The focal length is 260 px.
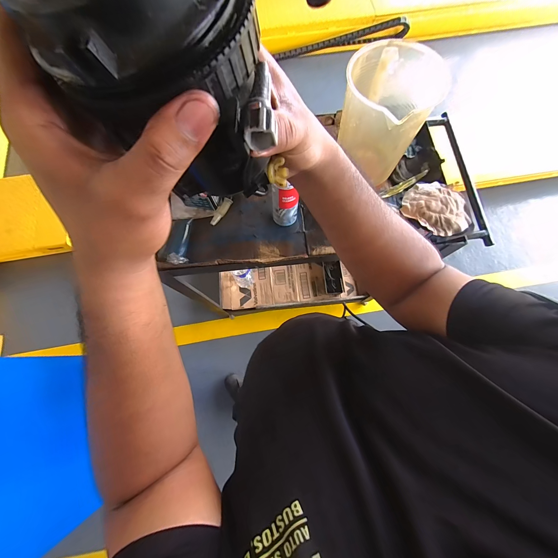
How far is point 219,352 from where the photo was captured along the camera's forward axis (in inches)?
55.88

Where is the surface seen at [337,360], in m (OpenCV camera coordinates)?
(0.069, 0.095, 0.303)

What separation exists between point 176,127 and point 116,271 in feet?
0.312

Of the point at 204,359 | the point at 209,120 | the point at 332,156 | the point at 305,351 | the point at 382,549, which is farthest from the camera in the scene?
the point at 204,359

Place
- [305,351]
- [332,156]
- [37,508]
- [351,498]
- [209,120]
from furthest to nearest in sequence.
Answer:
1. [37,508]
2. [305,351]
3. [332,156]
4. [351,498]
5. [209,120]

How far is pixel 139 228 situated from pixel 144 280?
0.191 feet

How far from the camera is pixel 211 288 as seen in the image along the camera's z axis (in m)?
1.390

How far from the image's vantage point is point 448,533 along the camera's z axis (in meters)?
0.138

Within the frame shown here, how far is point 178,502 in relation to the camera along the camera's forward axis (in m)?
0.220

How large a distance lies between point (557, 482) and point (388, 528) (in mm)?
93

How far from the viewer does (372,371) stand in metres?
0.251

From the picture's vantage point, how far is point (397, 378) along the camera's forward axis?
0.223m

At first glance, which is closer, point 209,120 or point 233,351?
point 209,120

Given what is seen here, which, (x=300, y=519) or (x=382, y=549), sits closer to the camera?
(x=382, y=549)

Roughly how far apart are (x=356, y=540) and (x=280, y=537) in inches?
1.95

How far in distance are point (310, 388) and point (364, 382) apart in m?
0.063

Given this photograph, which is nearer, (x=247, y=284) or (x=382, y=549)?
(x=382, y=549)

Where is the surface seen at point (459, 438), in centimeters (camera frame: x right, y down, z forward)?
(11.8, 10.4, 16.8)

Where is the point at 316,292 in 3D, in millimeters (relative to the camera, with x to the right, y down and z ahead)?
(208, 75, 1437)

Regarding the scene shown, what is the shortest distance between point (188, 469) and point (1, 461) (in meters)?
0.652

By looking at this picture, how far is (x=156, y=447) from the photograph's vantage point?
0.740 feet

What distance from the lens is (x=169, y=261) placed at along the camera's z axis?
25.27 inches

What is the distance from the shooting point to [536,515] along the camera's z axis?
0.436 feet
